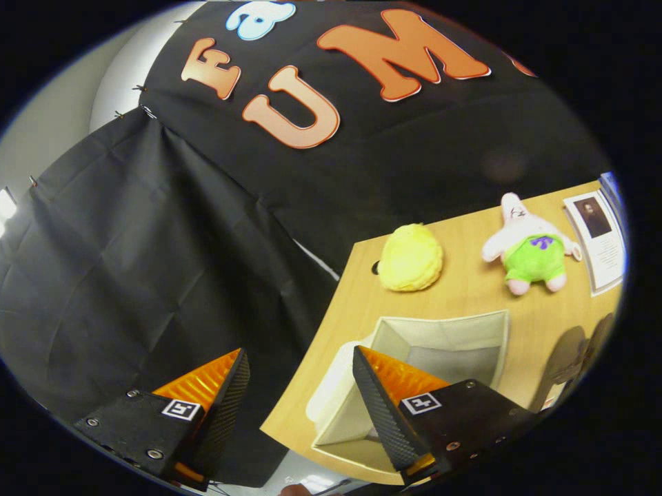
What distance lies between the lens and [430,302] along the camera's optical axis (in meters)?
0.462

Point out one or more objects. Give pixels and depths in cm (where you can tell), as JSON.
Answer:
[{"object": "light wooden table", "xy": [476, 300], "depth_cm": 38.4}, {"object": "open beige fabric storage box", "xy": [436, 347], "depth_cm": 33.2}, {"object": "printed card", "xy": [599, 237]}, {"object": "yellow plush toy", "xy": [410, 258], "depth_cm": 46.1}]

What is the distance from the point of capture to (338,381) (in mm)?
431

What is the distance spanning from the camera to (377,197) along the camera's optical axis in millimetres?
752

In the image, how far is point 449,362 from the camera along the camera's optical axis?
306 mm

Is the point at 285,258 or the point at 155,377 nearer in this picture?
the point at 155,377

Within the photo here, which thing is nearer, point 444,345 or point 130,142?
point 444,345

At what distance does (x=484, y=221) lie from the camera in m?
0.506

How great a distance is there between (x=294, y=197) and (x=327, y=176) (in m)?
0.205

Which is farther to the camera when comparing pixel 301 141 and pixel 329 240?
pixel 329 240

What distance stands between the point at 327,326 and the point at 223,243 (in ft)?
2.005

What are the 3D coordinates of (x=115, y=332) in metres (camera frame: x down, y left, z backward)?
(0.368, 0.804, -0.501)

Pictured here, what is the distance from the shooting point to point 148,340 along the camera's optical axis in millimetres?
579

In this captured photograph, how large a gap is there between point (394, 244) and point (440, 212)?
0.296m

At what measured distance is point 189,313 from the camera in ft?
2.361

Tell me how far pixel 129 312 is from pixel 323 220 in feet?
3.025

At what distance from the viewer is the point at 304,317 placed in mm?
1002

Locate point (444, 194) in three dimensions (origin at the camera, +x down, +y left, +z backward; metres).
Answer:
(-0.190, -0.358, -0.627)
